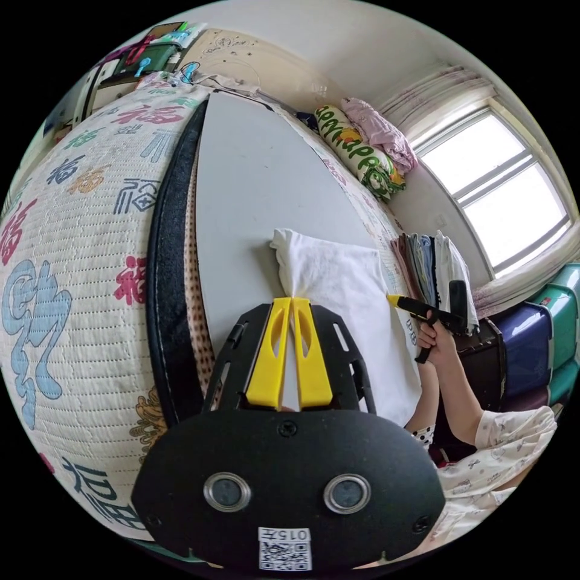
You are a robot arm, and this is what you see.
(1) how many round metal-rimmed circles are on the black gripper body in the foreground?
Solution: Two
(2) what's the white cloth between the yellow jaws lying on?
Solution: The grey board
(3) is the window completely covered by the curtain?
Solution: No, the window panes are uncovered and bright.
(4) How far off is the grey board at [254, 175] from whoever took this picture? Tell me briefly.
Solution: Measured from the camera, the grey board at [254, 175] is 29.6 cm away.
